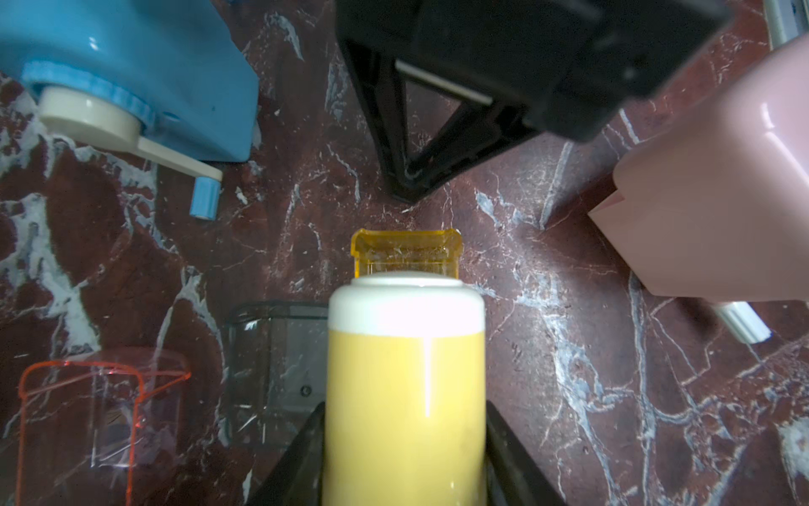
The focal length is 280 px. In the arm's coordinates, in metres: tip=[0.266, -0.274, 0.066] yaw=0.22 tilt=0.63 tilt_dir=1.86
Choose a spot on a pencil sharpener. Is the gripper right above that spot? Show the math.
Pencil sharpener: pixel (405, 385)
Where the gripper would land: (404, 411)
Gap right in the image ~ 0.003 m
Gap up in the image ~ 0.016 m
Image right, in the arm's axes = (cos(yaw), sin(yaw)) = (cos(0.22), sin(0.22)) = (0.976, 0.218)
Image up, in the arm's axes = (-sin(yaw), cos(yaw)) = (-0.218, 0.976)
Move = gap right * image right + gap up * image up = 0.003 * (0.976, 0.218) + 0.016 * (-0.218, 0.976) = (-0.001, 0.016) m
Target = tip + move = (0.266, -0.274) + (-0.001, 0.016) = (0.265, -0.258) m
Distance to move = sqrt((-0.001)**2 + 0.016**2) = 0.016 m
Lined up (within 0.02 m)? 0.016 < 0.02, so yes
